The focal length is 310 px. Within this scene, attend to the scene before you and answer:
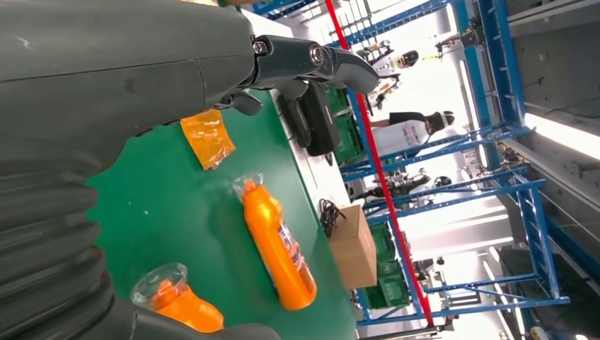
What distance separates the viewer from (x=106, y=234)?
34.8cm
